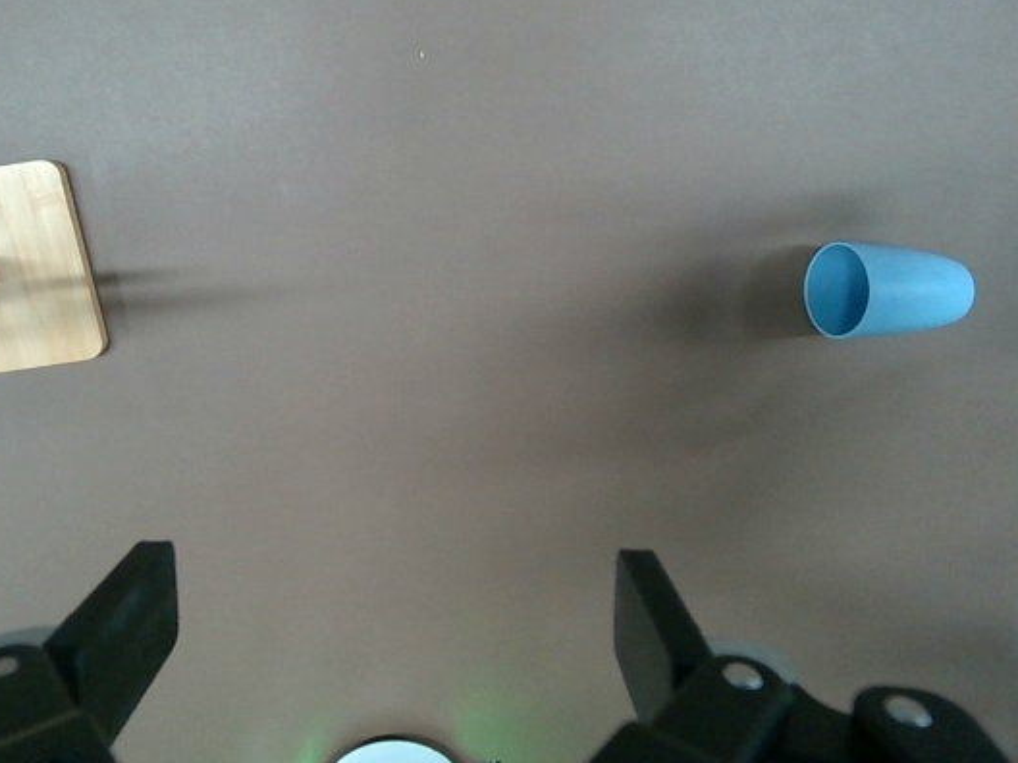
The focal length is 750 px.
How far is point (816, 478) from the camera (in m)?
0.680
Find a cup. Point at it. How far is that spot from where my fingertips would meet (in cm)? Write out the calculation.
Where the fingertips would meet: at (396, 591), depth ≈ 16.4 cm
Cup: at (868, 289), depth ≈ 58.9 cm
Forward = object depth - fingertip depth = 58.9 - 16.4 = 42.5 cm
Right of the fingertips ≈ 34.8 cm
Down from the fingertips ≈ -7.7 cm
Straight-line distance = sqrt(forward^2 + right^2 + down^2) = sqrt(42.5^2 + 34.8^2 + (-7.7)^2) = 55.5 cm
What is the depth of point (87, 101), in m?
0.569
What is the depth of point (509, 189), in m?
0.604
